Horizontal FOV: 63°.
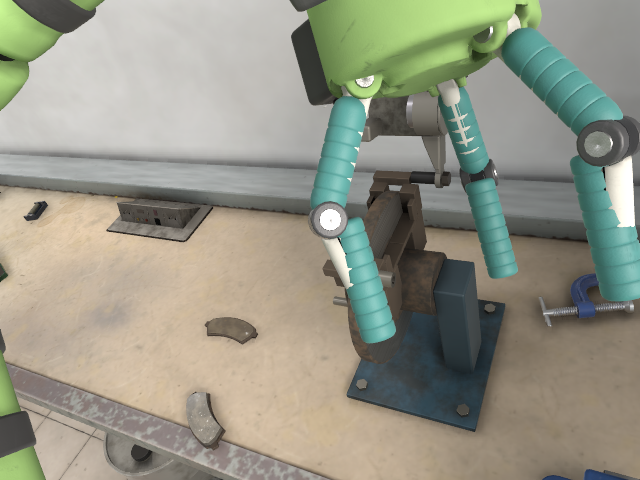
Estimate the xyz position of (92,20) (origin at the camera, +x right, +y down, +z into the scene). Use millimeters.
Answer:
(-502, -484, 1147)

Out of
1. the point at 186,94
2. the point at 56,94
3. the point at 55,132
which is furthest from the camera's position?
the point at 55,132

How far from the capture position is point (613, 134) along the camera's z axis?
15.1 centimetres

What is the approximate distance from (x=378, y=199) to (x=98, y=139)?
3.550ft

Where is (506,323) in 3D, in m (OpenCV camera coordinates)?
(0.289, 0.130, 0.807)

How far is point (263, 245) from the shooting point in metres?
1.10

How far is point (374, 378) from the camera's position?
785 mm

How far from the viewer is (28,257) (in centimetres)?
130.0

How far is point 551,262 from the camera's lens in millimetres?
870

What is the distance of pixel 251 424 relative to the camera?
794 millimetres

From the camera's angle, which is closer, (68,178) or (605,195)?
(605,195)

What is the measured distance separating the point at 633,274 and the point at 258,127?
107.0 centimetres

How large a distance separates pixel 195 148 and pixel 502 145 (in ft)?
2.44

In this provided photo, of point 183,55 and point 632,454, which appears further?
point 183,55

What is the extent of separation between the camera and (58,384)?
0.96m

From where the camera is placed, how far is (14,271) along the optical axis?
1270mm

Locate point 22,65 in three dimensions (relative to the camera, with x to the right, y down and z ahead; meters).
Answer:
(-0.141, -0.083, 0.247)

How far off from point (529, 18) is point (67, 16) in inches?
7.34

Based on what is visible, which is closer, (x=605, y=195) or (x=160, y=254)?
(x=605, y=195)

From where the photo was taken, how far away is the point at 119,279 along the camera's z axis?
113.9cm

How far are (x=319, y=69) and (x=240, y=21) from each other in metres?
0.85

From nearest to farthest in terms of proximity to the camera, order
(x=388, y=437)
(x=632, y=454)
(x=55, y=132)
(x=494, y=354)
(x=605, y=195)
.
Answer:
(x=605, y=195) < (x=632, y=454) < (x=388, y=437) < (x=494, y=354) < (x=55, y=132)

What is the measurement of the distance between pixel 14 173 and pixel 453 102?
167.5 centimetres
